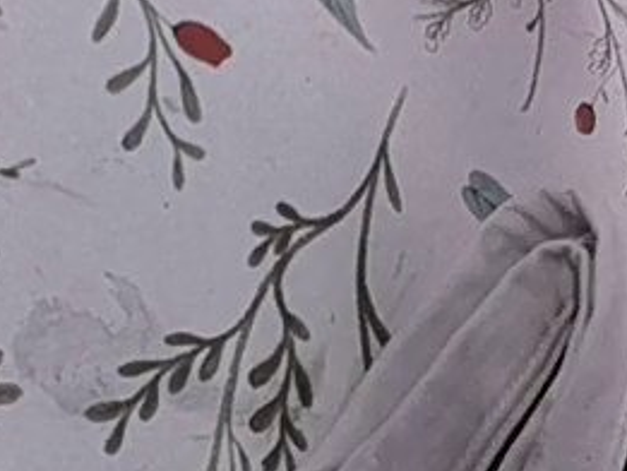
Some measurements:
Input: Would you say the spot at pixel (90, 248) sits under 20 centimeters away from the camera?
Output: Yep.
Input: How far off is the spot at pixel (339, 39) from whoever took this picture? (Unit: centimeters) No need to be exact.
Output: 16 centimeters.
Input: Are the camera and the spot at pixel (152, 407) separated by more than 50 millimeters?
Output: Yep.
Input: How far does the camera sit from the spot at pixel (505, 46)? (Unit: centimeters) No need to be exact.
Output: 17 centimeters.
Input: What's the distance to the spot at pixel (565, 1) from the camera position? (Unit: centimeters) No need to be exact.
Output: 18 centimeters.
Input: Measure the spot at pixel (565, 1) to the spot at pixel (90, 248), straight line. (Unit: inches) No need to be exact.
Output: 5 inches.
